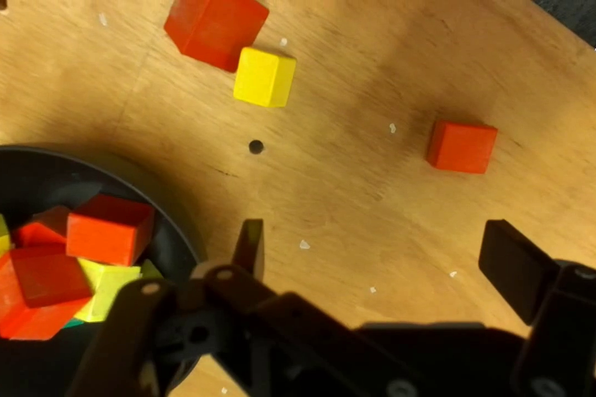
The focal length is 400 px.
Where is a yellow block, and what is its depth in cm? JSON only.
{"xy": [266, 69], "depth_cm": 21.9}
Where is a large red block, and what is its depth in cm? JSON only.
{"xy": [38, 290], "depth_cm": 21.1}
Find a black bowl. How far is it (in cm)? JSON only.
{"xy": [14, 181], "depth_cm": 23.4}
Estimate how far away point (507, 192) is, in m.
0.270
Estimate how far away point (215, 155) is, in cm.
25.6
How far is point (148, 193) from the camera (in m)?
0.200
